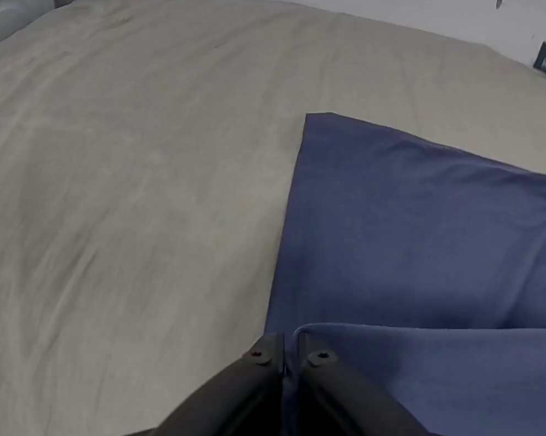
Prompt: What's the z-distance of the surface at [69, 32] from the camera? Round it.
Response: roughly 55cm

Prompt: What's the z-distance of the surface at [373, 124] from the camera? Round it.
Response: roughly 35cm

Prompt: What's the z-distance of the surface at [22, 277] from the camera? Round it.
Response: roughly 21cm

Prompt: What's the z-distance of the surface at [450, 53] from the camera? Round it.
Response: roughly 63cm

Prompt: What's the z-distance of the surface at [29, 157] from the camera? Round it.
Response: roughly 29cm

